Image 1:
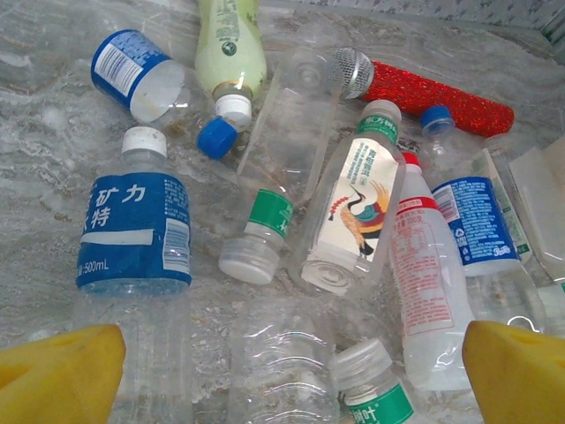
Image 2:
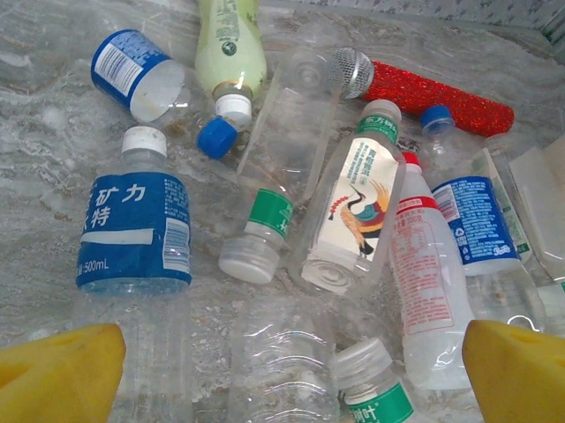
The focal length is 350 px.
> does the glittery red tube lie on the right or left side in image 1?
right
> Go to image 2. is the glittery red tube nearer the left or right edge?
right
